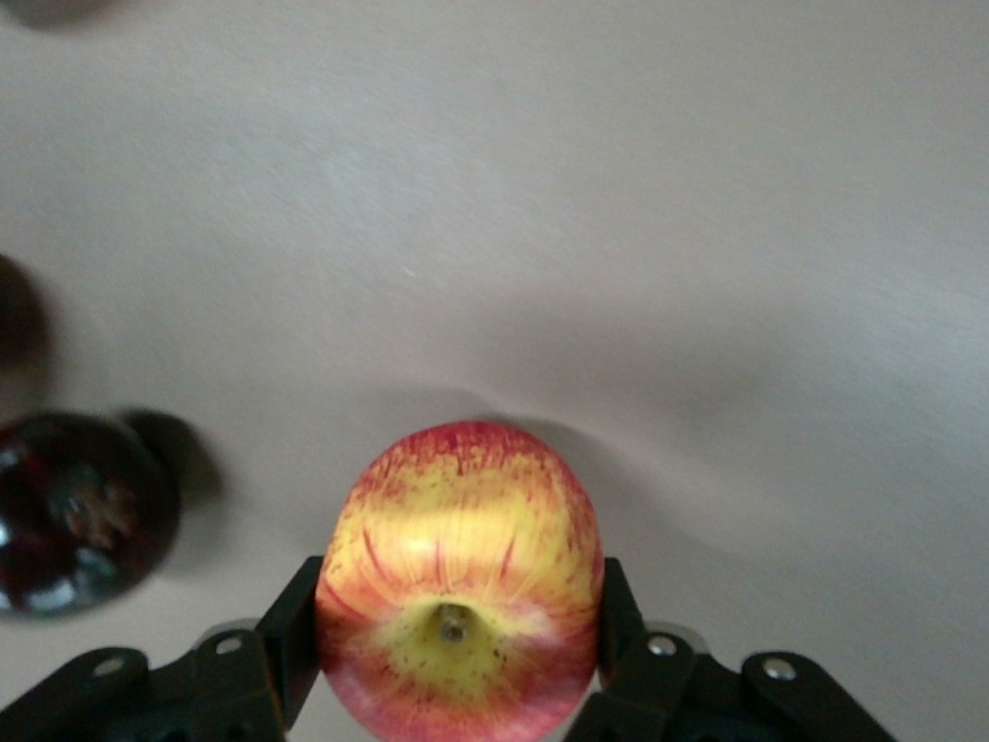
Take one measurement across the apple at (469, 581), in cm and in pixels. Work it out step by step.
Real span ≈ 6.0 cm
Edges: (319, 581), (601, 581)
Apparent span = 601 - 319 = 282 px
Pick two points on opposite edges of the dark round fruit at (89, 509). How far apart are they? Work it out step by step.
Real span ≈ 5.2 cm
Edges: (89, 416), (89, 605)
Apparent span = 605 - 416 = 189 px
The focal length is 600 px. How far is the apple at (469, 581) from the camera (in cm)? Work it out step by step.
Distance from the camera = focal length · real span / apparent span = 600 · 6.0 / 282 = 12.8 cm
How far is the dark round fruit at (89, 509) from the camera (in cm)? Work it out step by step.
Distance from the camera = focal length · real span / apparent span = 600 · 5.2 / 189 = 16.5 cm
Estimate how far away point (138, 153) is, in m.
0.185
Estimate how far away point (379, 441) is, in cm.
19.0
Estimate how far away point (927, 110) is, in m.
0.157
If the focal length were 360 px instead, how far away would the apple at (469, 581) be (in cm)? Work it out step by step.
Distance from the camera = focal length · real span / apparent span = 360 · 6.0 / 282 = 7.7 cm
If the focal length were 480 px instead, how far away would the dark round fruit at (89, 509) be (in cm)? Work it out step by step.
Distance from the camera = focal length · real span / apparent span = 480 · 5.2 / 189 = 13.2 cm
